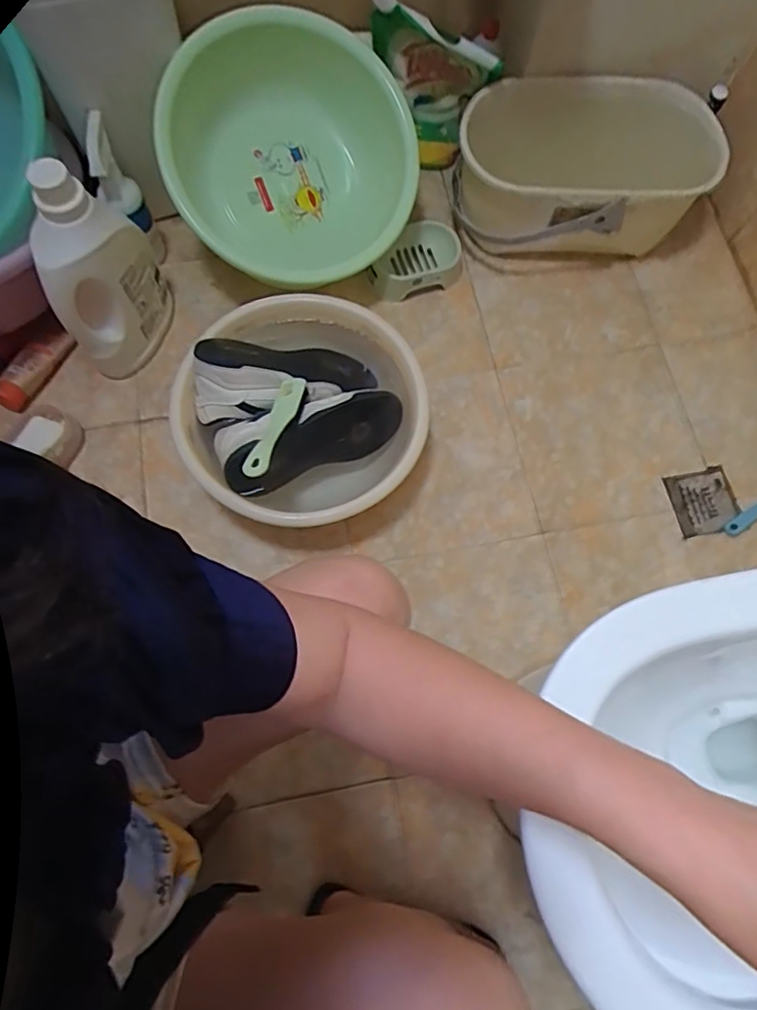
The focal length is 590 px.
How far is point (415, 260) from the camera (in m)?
0.990
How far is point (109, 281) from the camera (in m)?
0.746
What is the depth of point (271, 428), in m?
0.731
